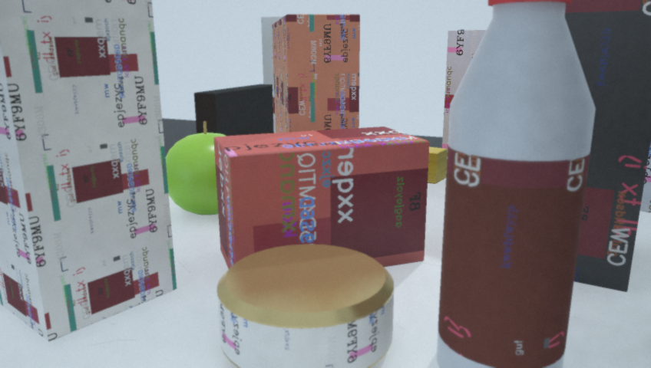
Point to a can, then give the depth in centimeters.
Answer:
(305, 309), 22.0 centimeters

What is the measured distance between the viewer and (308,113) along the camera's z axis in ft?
1.376

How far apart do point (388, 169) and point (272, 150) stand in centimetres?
7.5

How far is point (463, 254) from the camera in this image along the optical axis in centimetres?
21.1

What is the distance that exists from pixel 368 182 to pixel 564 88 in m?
0.154

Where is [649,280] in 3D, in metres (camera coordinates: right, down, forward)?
(0.200, 0.060, 0.323)

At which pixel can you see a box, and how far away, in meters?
(323, 192), 0.317 meters

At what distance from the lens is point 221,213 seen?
0.350m

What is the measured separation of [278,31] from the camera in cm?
49.7

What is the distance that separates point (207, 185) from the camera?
0.418 metres

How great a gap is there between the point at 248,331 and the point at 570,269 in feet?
0.436

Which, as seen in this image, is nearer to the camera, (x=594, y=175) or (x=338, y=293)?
(x=338, y=293)

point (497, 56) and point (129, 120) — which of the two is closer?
point (497, 56)

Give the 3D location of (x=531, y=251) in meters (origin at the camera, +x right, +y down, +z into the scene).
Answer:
(0.078, 0.025, 0.198)

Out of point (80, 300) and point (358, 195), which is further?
point (358, 195)

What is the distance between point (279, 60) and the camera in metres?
0.505

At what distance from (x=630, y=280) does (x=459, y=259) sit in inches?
6.94

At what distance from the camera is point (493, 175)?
0.195m

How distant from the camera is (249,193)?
0.302m
